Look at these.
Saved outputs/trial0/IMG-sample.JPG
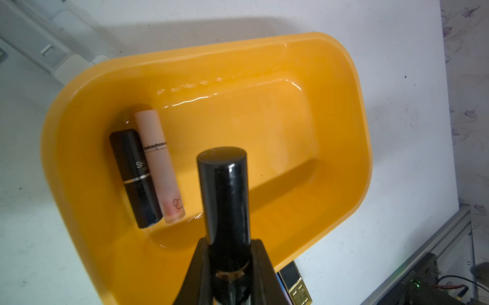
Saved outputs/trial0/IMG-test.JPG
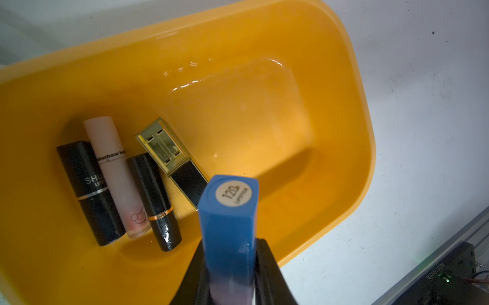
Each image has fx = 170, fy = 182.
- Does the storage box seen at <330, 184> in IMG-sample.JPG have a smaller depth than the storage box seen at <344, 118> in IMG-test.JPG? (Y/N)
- N
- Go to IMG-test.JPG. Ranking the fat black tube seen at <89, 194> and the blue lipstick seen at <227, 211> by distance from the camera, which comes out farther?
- The fat black tube
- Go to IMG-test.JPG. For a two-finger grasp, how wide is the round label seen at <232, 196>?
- 0.5 in
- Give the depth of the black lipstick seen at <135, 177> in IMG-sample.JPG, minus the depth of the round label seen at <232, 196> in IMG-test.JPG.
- 3.0 in
